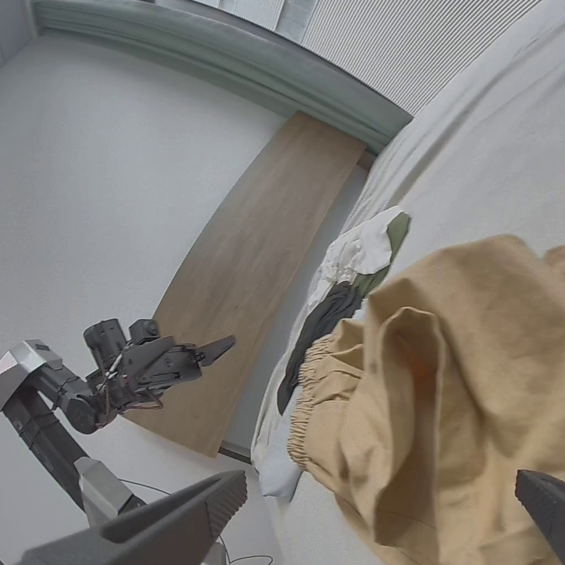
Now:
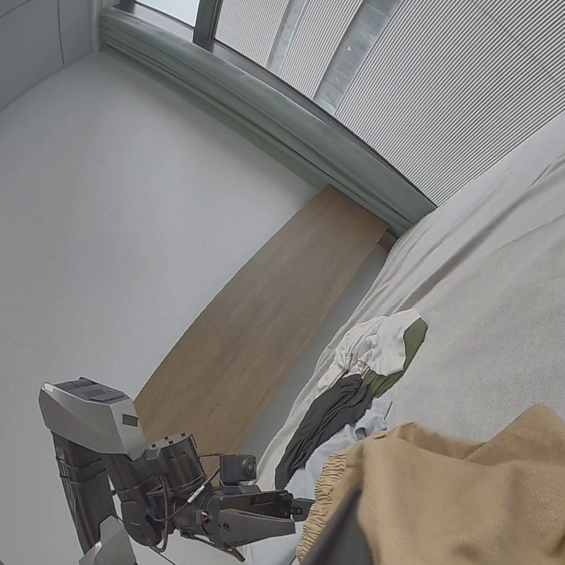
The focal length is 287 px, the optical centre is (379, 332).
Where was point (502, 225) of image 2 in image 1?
[479, 106]
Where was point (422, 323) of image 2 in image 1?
[405, 215]
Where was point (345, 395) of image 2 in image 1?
[335, 303]
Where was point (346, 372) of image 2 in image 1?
[335, 283]
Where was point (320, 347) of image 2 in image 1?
[311, 272]
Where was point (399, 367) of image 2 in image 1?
[386, 262]
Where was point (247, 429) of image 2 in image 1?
[248, 366]
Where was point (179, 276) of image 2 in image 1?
[157, 228]
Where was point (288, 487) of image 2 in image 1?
[289, 405]
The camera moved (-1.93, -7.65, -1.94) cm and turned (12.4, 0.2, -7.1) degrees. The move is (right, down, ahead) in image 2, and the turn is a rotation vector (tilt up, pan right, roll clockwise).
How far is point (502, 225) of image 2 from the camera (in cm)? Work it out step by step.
Same point in image 1: (479, 106)
Lens distortion: too large to triangulate
Depth by eye ≈ 53.5 cm
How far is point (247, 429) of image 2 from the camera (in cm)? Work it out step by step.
Same point in image 1: (248, 366)
Lens distortion: too large to triangulate
Depth by eye ≈ 92.0 cm
